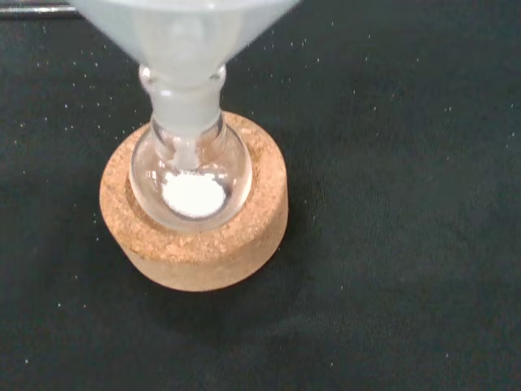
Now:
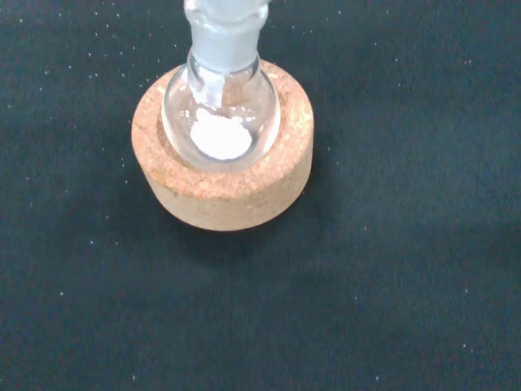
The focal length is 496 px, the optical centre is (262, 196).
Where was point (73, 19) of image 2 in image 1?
[51, 69]
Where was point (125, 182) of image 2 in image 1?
[96, 239]
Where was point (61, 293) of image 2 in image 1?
[26, 361]
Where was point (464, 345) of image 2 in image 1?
out of view
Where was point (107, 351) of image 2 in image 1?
out of view
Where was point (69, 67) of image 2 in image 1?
[45, 119]
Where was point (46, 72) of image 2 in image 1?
[22, 125]
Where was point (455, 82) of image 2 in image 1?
[435, 131]
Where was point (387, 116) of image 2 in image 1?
[366, 167]
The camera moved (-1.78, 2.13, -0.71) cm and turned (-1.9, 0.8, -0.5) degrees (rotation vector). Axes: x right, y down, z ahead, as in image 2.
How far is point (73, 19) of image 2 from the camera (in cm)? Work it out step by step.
In image 1: (51, 69)
Lens distortion: small
Corrected for the turn = (51, 69) rotated by (1.9, -0.8, 0.5) degrees = (42, 49)
Parallax in x = 42 − 73 = -31 px
Pixels from centre = 42 − 262 = -220 px
Depth = (focal length × move right − pixels from centre × move ahead) ÷ parallax = (496 × (-1.78) − (-220) × (-0.71)) ÷ (-31) = (-882.88 − 156.2) ÷ (-31) = -1039.08 ÷ (-31) = 33.5 cm
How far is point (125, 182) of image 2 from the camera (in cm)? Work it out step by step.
In image 1: (96, 239)
Lens distortion: small
Corrected for the turn = (96, 239) rotated by (1.9, -0.8, 0.5) degrees = (88, 221)
Parallax in y = 221 − 182 = 39 px
Pixels from centre = 221 − 196 = 25 px
Depth = (focal length × move down − pixels from centre × move ahead) ÷ parallax = (496 × 2.13 − 25 × (-0.71)) ÷ 39 = (1056.48 − (-17.75)) ÷ 39 = 1074.23 ÷ 39 = 27.5 cm
